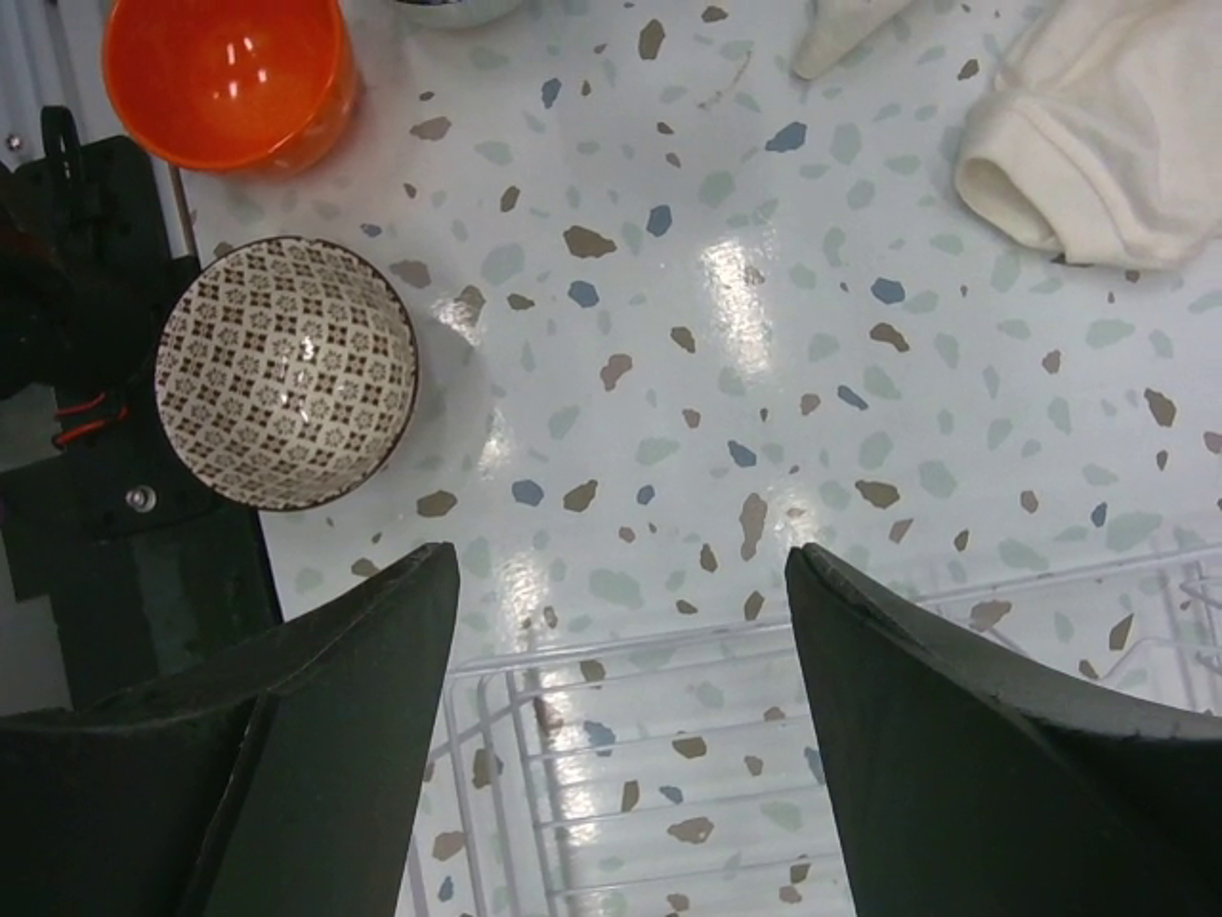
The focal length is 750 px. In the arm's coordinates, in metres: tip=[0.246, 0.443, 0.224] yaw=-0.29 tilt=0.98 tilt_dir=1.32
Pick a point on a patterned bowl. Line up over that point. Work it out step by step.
Patterned bowl: pixel (287, 354)
Spot straight below the gripper: (655, 552)
Error right in the picture ≈ -0.177 m
Error up in the picture ≈ 0.096 m
Picture right, in the arm's axes = (cos(yaw), sin(yaw)) = (cos(-0.29), sin(-0.29)) = (0.958, -0.286)
Picture up, in the arm's axes = (-sin(yaw), cos(yaw)) = (0.286, 0.958)
Move = error right · picture right + error up · picture up = -0.177 · (0.958, -0.286) + 0.096 · (0.286, 0.958) = (-0.142, 0.143) m
New position = tip + move = (0.246, 0.443) + (-0.142, 0.143) = (0.104, 0.586) m
Length of the move = √((-0.142)² + 0.143²) = 0.202 m
Already lined up (within 0.02 m)? 0.202 ≥ 0.02, so no
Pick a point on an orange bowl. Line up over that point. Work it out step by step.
Orange bowl: pixel (222, 85)
Spot straight below the gripper: (655, 552)
Error right in the picture ≈ -0.210 m
Error up in the picture ≈ 0.229 m
Picture right, in the arm's axes = (cos(yaw), sin(yaw)) = (cos(-0.29), sin(-0.29)) = (0.958, -0.286)
Picture up, in the arm's axes = (-sin(yaw), cos(yaw)) = (0.286, 0.958)
Move = error right · picture right + error up · picture up = -0.210 · (0.958, -0.286) + 0.229 · (0.286, 0.958) = (-0.136, 0.279) m
New position = tip + move = (0.246, 0.443) + (-0.136, 0.279) = (0.110, 0.722) m
Length of the move = √((-0.136)² + 0.279²) = 0.310 m
Already lined up (within 0.02 m)? 0.310 ≥ 0.02, so no
